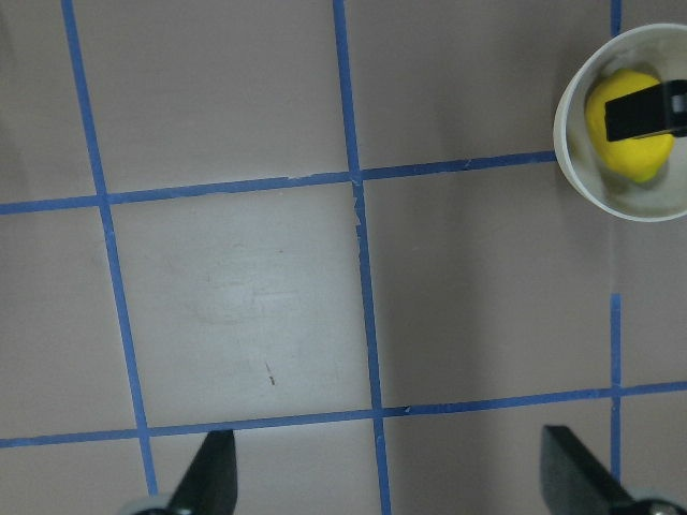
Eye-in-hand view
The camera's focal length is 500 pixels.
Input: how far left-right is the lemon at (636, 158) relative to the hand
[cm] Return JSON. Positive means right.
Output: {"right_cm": 22.7}
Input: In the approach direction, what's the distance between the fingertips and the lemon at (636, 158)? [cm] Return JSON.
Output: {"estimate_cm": 27.1}
